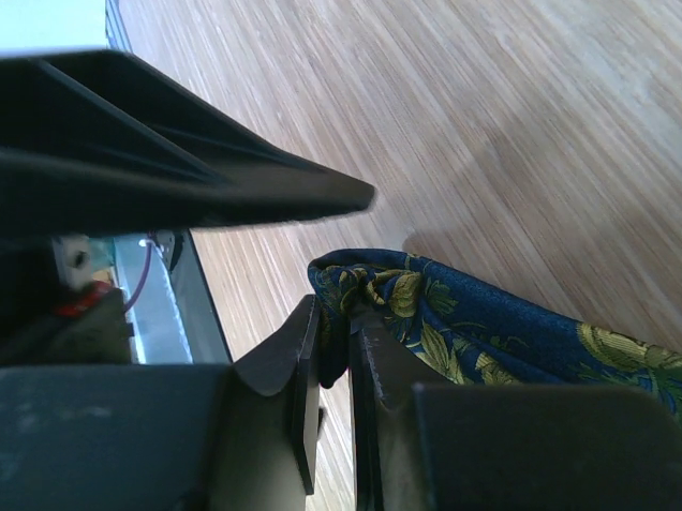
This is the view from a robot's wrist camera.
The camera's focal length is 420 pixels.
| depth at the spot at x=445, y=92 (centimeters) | 12.8 |
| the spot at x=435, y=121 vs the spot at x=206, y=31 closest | spot at x=435, y=121 |
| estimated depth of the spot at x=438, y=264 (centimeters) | 13.6 |
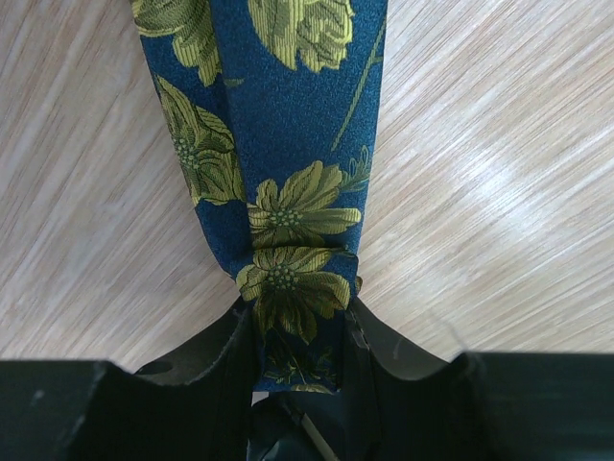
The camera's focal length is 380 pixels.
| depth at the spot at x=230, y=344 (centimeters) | 7.9 |
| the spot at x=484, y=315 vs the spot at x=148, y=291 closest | spot at x=148, y=291 |
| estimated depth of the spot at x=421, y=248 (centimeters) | 14.9 |
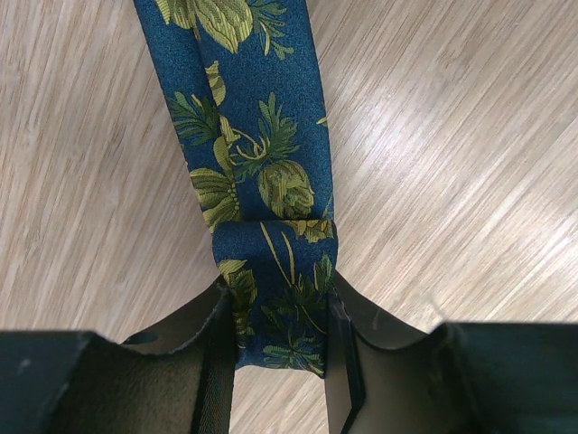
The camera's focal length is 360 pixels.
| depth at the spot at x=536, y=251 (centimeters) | 15.2 |
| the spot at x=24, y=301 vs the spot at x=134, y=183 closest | spot at x=134, y=183 |
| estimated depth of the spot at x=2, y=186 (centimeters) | 13.7 |
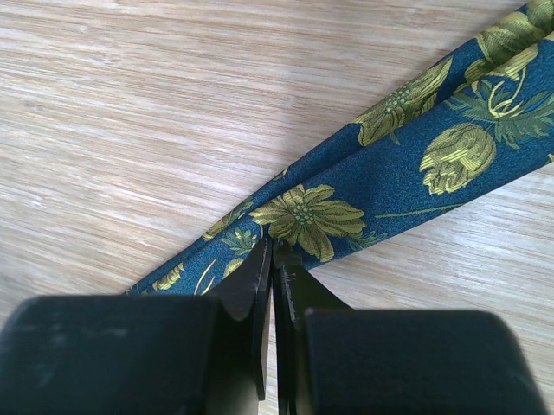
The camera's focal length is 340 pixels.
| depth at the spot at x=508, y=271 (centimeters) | 12.9 |
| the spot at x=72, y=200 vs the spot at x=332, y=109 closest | spot at x=332, y=109 |
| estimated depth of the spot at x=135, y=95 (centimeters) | 15.2 |
